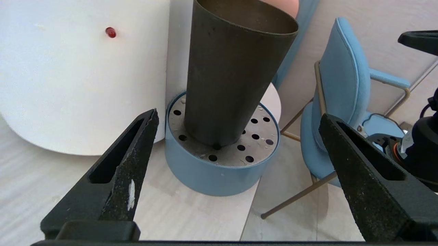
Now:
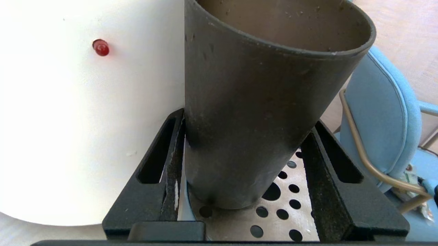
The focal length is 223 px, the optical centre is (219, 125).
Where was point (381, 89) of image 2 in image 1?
[343, 60]
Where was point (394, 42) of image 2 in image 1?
[368, 15]
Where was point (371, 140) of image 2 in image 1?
[332, 106]
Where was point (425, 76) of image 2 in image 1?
[393, 49]
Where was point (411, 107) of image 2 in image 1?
[362, 76]
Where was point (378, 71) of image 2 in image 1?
[342, 43]
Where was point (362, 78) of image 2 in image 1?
[331, 50]
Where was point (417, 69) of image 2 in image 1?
[386, 42]
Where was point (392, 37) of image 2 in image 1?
[366, 10]
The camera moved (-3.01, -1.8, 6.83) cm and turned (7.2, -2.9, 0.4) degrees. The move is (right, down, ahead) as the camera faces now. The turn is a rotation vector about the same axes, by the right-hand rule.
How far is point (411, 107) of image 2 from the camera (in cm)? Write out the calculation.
Match in image 1: (362, 76)
Lens distortion: small
With the camera's turn undone = (362, 76) rotated by (-7.2, 2.9, -0.4) degrees = (375, 103)
Shift in x = 375 - 411 = -36 px
Pixels from centre = 375 - 219 = 156 px
Depth = (focal length * move right - pixels from centre * move ahead) / shift = (223 * (-3.01) - 156 * 6.83) / (-36) = (-671.23 - 1065.48) / (-36) = -1736.71 / (-36) = 48.2 cm
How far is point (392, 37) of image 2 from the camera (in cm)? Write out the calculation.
Match in image 1: (366, 10)
Lens distortion: small
With the camera's turn undone = (366, 10) rotated by (-7.2, 2.9, -0.4) degrees = (373, 39)
Shift in x = 373 - 392 = -19 px
Pixels from centre = 373 - 219 = 154 px
Depth = (focal length * move right - pixels from centre * move ahead) / shift = (223 * (-3.01) - 154 * 6.83) / (-19) = (-671.23 - 1051.82) / (-19) = -1723.05 / (-19) = 90.7 cm
